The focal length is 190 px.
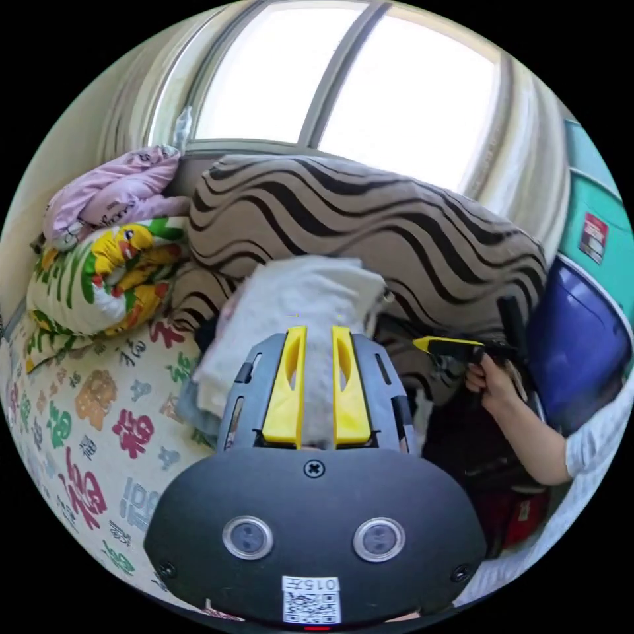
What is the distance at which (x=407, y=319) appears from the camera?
31.0 centimetres

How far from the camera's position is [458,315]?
0.887 feet
